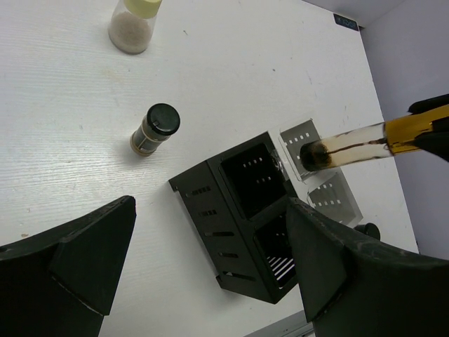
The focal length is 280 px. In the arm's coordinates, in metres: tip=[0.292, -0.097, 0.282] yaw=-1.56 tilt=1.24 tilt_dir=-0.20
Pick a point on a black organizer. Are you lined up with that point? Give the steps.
Black organizer: pixel (243, 233)
Spot straight below the gripper: (116, 233)
Gap right in the picture ≈ 0.118 m
Gap up in the picture ≈ -0.003 m
Picture right, in the arm's axes = (cos(yaw), sin(yaw)) = (cos(-1.56), sin(-1.56)) = (0.011, -1.000)
Picture up, in the arm's axes = (-sin(yaw), cos(yaw)) = (1.000, 0.011)
Move = gap right × picture right + gap up × picture up = 0.118 × (0.011, -1.000) + (-0.003) × (1.000, 0.011) = (-0.002, -0.118) m
Goal = tip + move = (0.292, -0.097) + (-0.002, -0.118) = (0.290, -0.215) m
Length of the move = √((-0.002)² + (-0.118)²) = 0.118 m
Lined up (within 0.02 m)? 0.118 ≥ 0.02, so no
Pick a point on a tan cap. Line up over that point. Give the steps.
Tan cap: pixel (142, 12)
Spot straight below the gripper: (116, 233)
Gap right in the picture ≈ -0.016 m, after correcting for the viewing angle (in raw pixels, the point is right of the landing spot)
Gap up in the picture ≈ 0.281 m
Picture right, in the arm's axes = (cos(yaw), sin(yaw)) = (cos(-1.56), sin(-1.56)) = (0.011, -1.000)
Picture up, in the arm's axes = (-sin(yaw), cos(yaw)) = (1.000, 0.011)
Move = gap right × picture right + gap up × picture up = -0.016 × (0.011, -1.000) + 0.281 × (1.000, 0.011) = (0.281, 0.019) m
Goal = tip + move = (0.292, -0.097) + (0.281, 0.019) = (0.573, -0.078) m
Length of the move = √(0.281² + 0.019²) = 0.282 m
Lined up to begin with (within 0.02 m)? 0.282 ≥ 0.02, so no
